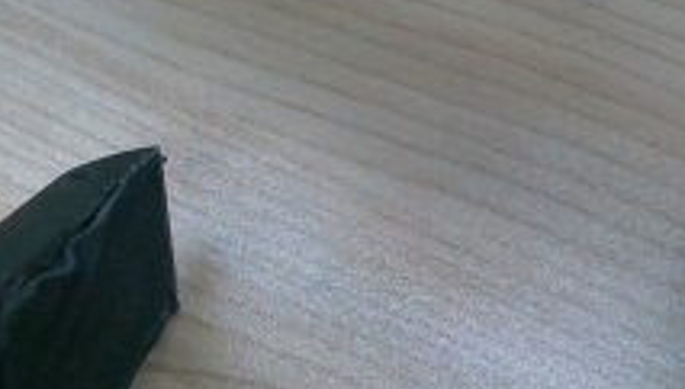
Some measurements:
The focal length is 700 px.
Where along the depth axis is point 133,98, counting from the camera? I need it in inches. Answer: 4.5in, roughly.
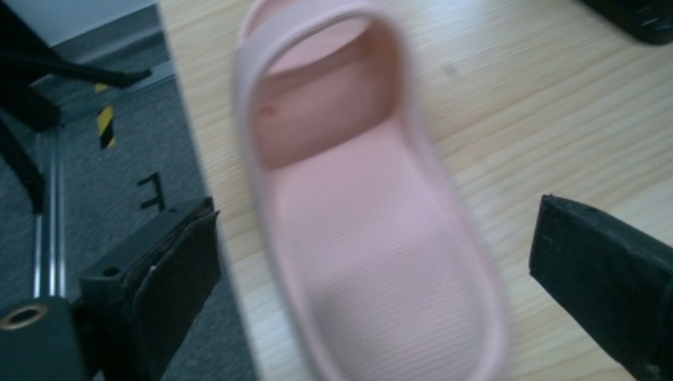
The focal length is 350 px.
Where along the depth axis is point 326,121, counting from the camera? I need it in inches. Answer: 8.3in, roughly.
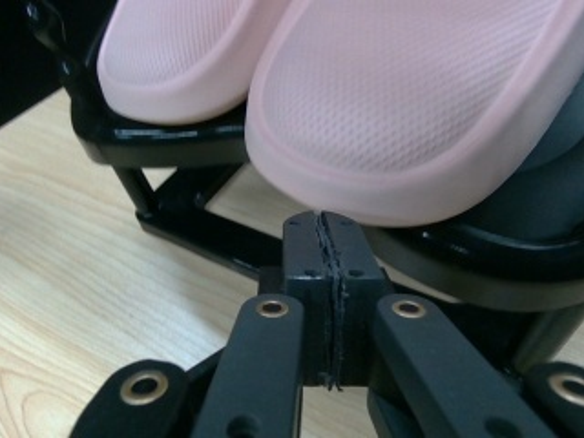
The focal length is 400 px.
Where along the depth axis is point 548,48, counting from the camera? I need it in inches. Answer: 4.1in, roughly.
